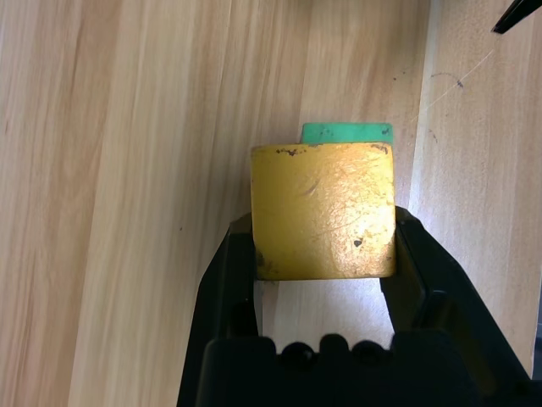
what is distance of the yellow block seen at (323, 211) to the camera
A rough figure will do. The yellow block seen at (323, 211) has a depth from the camera of 99 millimeters.
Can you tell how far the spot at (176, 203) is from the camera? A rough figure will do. From the viewpoint of this photo, the spot at (176, 203) is 236 millimeters away.
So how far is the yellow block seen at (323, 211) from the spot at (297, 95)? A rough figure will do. The Euclidean distance from the yellow block seen at (323, 211) to the spot at (297, 95) measures 156 millimeters.
